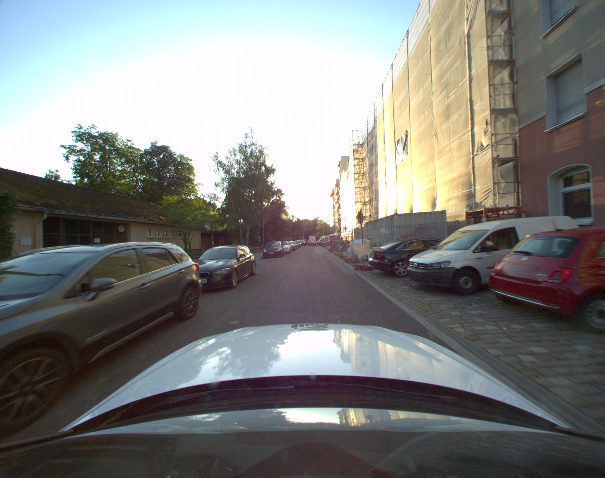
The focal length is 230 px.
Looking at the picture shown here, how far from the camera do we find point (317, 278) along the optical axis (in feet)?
28.8

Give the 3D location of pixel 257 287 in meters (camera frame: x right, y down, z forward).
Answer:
(-1.61, 1.60, 7.36)

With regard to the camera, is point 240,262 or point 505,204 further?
point 505,204

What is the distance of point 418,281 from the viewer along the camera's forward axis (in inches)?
242

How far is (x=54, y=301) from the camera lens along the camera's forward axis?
7.47 ft

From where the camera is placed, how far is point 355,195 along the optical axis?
3142 cm

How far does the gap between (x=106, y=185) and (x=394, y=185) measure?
34.4 m

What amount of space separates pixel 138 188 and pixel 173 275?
3134 centimetres

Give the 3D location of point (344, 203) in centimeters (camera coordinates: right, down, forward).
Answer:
(830, -728, 4944)

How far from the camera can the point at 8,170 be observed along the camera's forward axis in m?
14.6

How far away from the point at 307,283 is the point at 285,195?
1635 inches

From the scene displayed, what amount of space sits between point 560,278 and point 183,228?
25.3 metres

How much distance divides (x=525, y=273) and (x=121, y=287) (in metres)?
6.28

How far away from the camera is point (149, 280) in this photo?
3505mm

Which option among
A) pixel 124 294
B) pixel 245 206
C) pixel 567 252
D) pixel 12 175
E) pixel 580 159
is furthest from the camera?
pixel 245 206

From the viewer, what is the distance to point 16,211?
8902mm

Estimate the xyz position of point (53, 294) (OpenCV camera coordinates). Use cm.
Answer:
(-257, 57, 229)

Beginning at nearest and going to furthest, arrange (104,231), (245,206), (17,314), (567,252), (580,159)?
1. (17,314)
2. (567,252)
3. (580,159)
4. (104,231)
5. (245,206)

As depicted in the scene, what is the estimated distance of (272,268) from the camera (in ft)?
40.7

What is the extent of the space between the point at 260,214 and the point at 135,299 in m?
26.9

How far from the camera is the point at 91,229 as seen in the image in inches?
733

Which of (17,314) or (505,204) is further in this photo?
(505,204)
